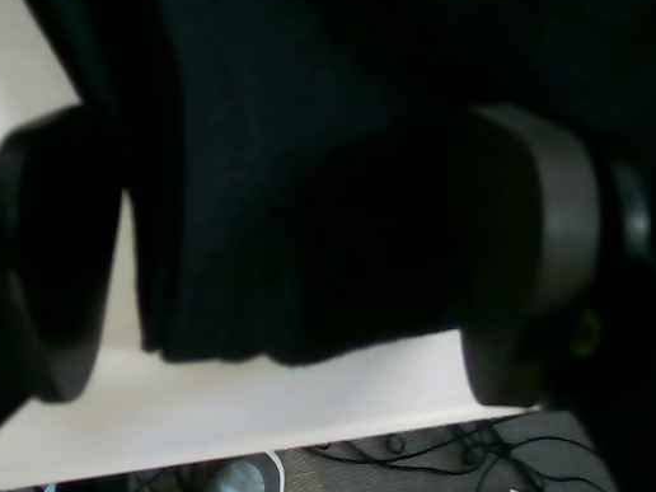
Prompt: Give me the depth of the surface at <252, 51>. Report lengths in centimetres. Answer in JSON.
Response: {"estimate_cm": 11.0}

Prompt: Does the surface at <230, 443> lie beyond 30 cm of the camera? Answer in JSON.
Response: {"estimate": false}

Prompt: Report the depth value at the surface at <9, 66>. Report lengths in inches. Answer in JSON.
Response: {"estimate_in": 5.3}

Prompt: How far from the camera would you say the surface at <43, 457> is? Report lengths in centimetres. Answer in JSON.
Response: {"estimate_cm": 15.7}

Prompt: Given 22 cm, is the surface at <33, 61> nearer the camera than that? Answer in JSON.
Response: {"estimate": true}

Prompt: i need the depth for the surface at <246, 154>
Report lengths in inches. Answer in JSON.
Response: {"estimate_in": 4.5}

